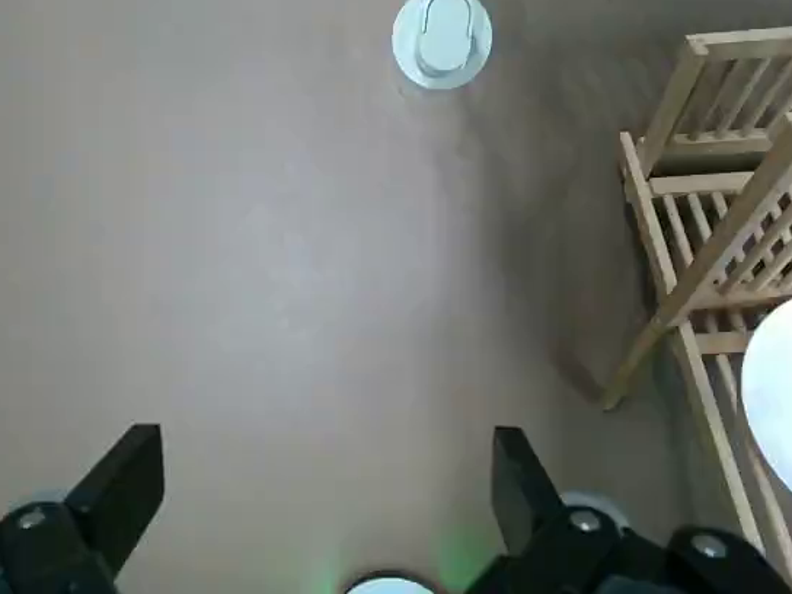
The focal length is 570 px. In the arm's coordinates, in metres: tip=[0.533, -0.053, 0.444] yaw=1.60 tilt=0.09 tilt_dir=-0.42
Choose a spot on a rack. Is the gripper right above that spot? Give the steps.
Rack: at (724, 261)
Where the gripper would land: (376, 213)
Gap right in the image ≈ 0.242 m
Gap up in the image ≈ -0.003 m
Image right, in the arm's axes = (cos(yaw), sin(yaw)) = (cos(1.60), sin(1.60)) = (-0.029, 1.000)
Image up, in the arm's axes = (-sin(yaw), cos(yaw)) = (-1.000, -0.029)
Move = gap right × image right + gap up × image up = 0.242 × (-0.029, 1.000) + (-0.003) × (-1.000, -0.029) = (-0.004, 0.242) m
Target = tip + move = (0.533, -0.053) + (-0.004, 0.242) = (0.529, 0.189) m
Distance to move = √((-0.004)² + 0.242²) = 0.242 m
Lined up (within 0.02 m)? 0.242 ≥ 0.02, so no
